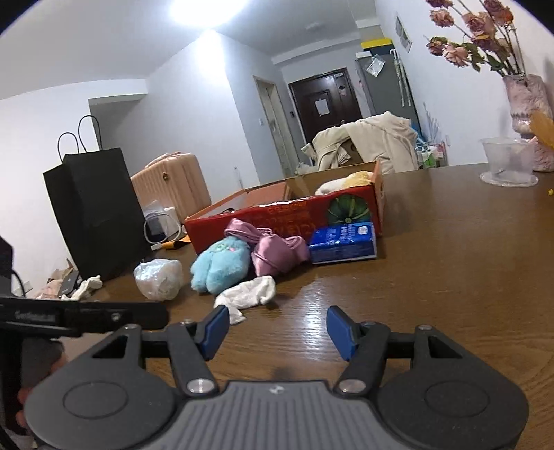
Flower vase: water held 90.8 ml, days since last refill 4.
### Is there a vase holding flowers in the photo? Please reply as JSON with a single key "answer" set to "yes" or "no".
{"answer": "yes"}

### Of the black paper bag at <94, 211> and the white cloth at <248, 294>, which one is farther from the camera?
the black paper bag

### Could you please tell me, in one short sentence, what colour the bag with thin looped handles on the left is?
The bag is black.

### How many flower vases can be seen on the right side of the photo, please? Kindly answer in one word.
One

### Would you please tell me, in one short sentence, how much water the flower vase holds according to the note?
The flower vase holds 90.8 ml of water.

